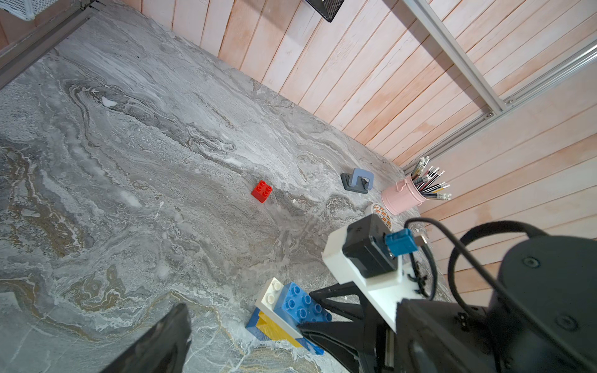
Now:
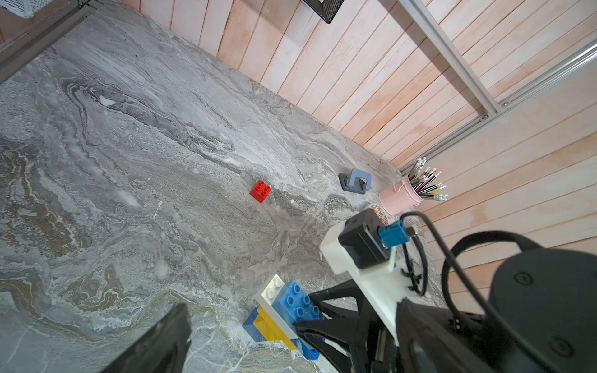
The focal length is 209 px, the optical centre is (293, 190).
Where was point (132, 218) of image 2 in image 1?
[134, 218]
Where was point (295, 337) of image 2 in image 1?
[299, 336]
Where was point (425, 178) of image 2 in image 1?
[428, 177]
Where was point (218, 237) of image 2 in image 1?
[220, 238]
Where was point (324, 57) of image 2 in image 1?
[325, 56]
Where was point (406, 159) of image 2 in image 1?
[409, 158]
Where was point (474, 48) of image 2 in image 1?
[478, 45]
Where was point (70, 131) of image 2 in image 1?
[72, 132]
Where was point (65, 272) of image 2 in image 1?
[68, 272]
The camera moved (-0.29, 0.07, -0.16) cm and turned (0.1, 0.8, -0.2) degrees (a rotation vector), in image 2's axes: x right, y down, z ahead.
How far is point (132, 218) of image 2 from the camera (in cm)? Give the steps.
In image 1: (134, 218)
Lens distortion: small
Corrected for the turn = (134, 218) rotated by (-0.1, -0.8, 0.2) degrees = (129, 218)
Disparity in x = 129 - 132 = -3 px, too small to triangulate
Depth by eye ≈ 30.1 cm
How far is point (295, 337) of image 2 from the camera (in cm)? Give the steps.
In image 1: (299, 336)
Lens distortion: small, but non-square pixels can throw off triangulation
Depth by eye ≈ 22.5 cm
